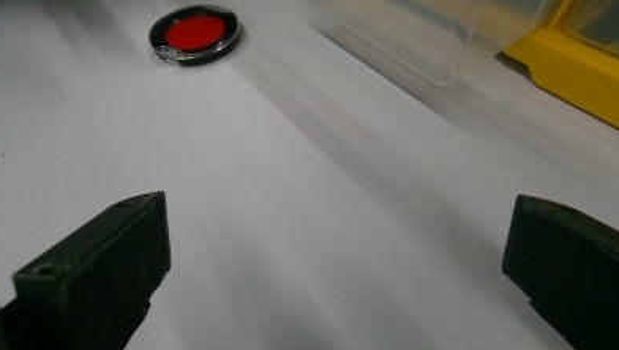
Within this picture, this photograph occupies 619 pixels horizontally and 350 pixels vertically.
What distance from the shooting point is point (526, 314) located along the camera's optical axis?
130 mm

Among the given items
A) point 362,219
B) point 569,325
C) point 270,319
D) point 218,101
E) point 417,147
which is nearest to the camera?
point 569,325

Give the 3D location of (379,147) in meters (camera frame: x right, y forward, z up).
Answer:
(0.036, 0.176, 0.014)

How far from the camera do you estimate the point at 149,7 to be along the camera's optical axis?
0.260 m

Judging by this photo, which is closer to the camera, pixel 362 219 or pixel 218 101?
pixel 362 219

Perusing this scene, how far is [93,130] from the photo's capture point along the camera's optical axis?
0.621 feet

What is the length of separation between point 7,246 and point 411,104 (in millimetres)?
211

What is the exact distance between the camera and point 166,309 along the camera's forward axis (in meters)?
0.133

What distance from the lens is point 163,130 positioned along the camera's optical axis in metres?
0.187

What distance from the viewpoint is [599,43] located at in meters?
0.181

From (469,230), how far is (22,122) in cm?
24.8

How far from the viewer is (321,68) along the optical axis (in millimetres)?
211

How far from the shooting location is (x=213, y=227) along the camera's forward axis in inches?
6.02

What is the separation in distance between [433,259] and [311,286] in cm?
5.1

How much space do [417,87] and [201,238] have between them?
0.476 ft

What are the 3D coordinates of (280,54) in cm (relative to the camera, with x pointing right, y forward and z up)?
(-1.9, 22.0, 7.8)

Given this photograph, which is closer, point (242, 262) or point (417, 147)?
point (242, 262)

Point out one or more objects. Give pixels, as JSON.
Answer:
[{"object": "clear case", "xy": [195, 33]}, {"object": "pulled-out clear drawer", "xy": [433, 35]}]
